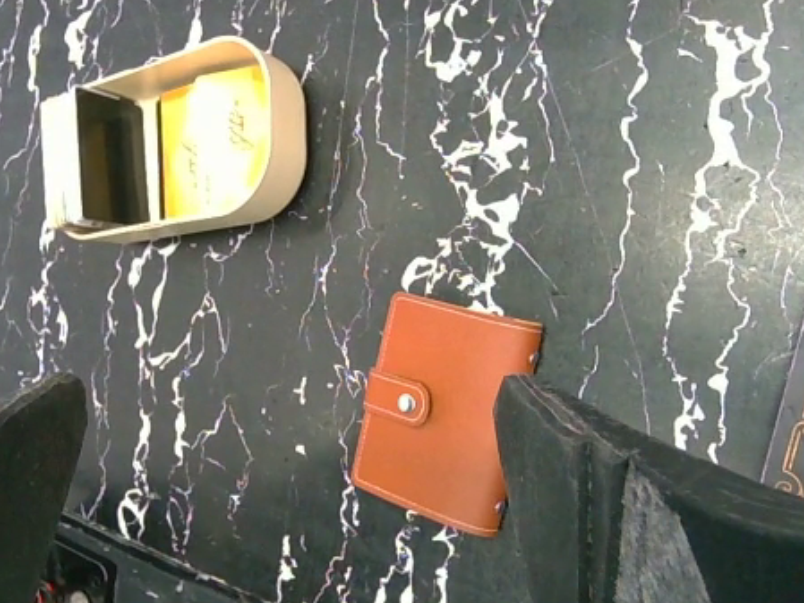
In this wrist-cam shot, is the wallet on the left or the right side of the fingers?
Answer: right
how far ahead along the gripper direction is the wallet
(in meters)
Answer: 0.081 meters
